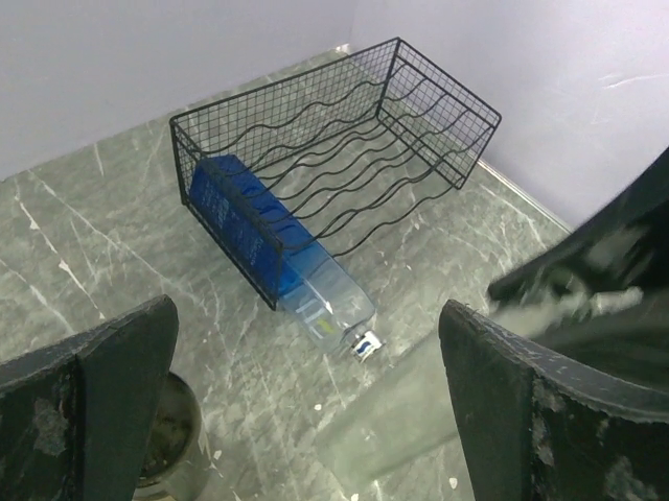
> The blue bottle at (321, 294) closer than 20 cm to the fingertips?
No.
